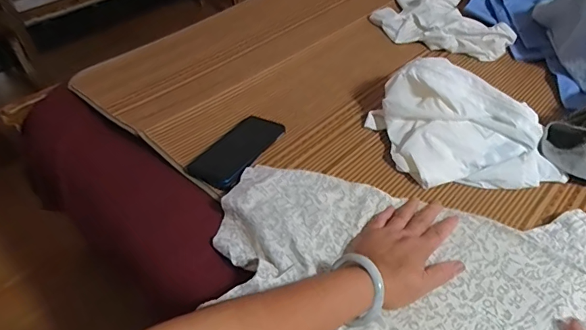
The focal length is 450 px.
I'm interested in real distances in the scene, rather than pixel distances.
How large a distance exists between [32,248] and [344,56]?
0.915 m

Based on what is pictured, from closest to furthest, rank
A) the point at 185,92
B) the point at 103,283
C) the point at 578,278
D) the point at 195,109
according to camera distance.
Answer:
the point at 578,278, the point at 195,109, the point at 185,92, the point at 103,283

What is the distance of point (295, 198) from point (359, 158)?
0.435ft

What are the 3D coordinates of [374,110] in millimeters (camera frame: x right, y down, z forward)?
(142, -95, 757)

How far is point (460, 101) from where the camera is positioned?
0.657 meters

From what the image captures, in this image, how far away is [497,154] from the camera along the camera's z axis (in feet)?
2.069

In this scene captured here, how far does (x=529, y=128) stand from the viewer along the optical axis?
62.2 centimetres

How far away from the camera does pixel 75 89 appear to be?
0.882 m

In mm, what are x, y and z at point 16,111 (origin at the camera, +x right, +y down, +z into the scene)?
(-542, -110, 926)

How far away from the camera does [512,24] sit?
94.2 cm

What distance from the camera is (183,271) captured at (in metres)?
0.598

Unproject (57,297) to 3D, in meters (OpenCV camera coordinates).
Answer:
(-0.564, 0.314, 1.170)

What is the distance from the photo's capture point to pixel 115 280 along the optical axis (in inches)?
44.88

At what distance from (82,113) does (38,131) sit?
0.099 m

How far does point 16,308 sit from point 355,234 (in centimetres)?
98.6

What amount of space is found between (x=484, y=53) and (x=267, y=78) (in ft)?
1.474

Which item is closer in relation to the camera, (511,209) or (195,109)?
(511,209)

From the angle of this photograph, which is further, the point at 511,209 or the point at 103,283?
the point at 103,283

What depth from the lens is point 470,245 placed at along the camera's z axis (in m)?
0.558

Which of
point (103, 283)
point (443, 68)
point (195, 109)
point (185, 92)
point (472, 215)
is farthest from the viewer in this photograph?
point (103, 283)

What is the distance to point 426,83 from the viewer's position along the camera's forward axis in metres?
0.677

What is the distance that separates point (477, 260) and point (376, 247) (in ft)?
0.415

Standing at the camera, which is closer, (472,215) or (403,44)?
(472,215)
